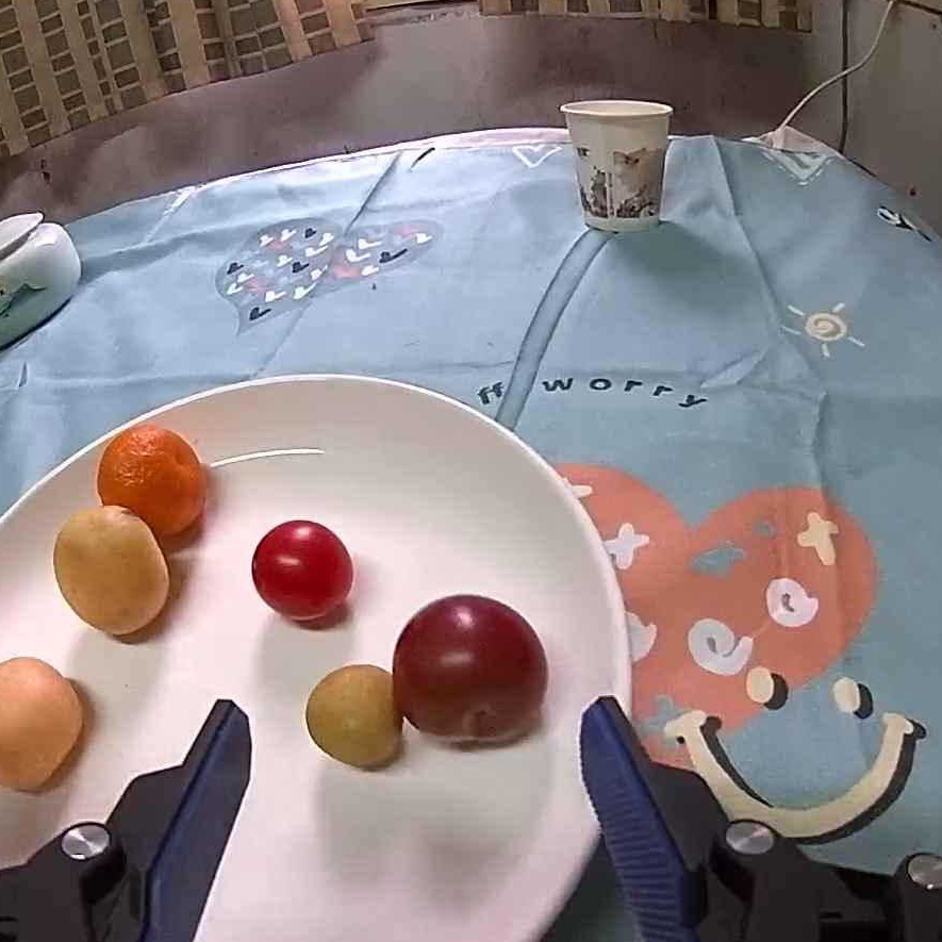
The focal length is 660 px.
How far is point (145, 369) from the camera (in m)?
0.367
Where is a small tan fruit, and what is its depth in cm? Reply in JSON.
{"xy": [354, 715], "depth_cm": 16.5}
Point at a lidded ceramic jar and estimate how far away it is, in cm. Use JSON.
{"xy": [9, 282], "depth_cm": 42.1}
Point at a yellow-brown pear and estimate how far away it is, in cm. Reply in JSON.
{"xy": [110, 569], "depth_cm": 20.4}
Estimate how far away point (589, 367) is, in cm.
28.6
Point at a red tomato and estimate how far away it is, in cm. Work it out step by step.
Location: (301, 569)
Opposite edges: (291, 621), (314, 521)
Span in the image = √((314 − 291)² + (621 − 521)²) = 103 px
Actual span ≈ 3.2 cm
Distance from the camera = focal length × actual span / span in the image = 660 × 3.2 / 103 = 20.5 cm
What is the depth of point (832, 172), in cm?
38.5
